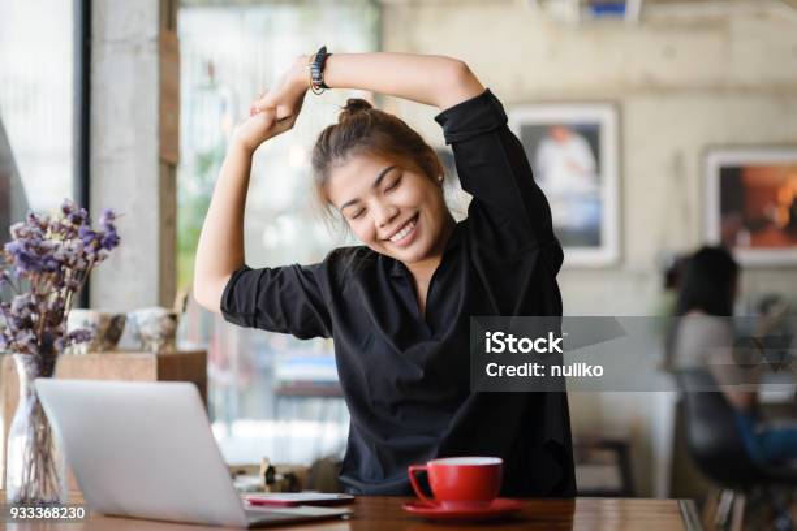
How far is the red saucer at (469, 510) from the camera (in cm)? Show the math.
Edge pixels: (406, 512), (522, 507)
Real size parallel to the image plane ≈ 15.1 cm
Apparent size = √((522 − 406)² + (512 − 507)²) = 116 px
Focal length ≈ 2060 px
Depth = focal length × real size ÷ apparent size = 2060 × 15.1 ÷ 116 = 268.2 cm
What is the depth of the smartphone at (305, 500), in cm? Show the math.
Edge pixels: (244, 500), (354, 498)
Real size parallel to the image plane ≈ 15.4 cm
Apparent size = √((354 − 244)² + (500 − 498)²) = 110 px
Depth = focal length × real size ÷ apparent size = 2060 × 15.4 ÷ 110 = 288.4 cm
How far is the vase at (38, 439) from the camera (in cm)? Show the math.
Edge pixels: (31, 356), (31, 504)
Real size parallel to the image plane ≈ 21.0 cm
Apparent size = 504 − 356 = 148 px
Depth = focal length × real size ÷ apparent size = 2060 × 21.0 ÷ 148 = 292.3 cm
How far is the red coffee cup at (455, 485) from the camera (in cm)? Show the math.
Edge pixels: (410, 484), (502, 477)
Real size parallel to the image plane ≈ 12.0 cm
Apparent size = √((502 − 410)² + (484 − 477)²) = 92 px
Depth = focal length × real size ÷ apparent size = 2060 × 12.0 ÷ 92 = 268.7 cm
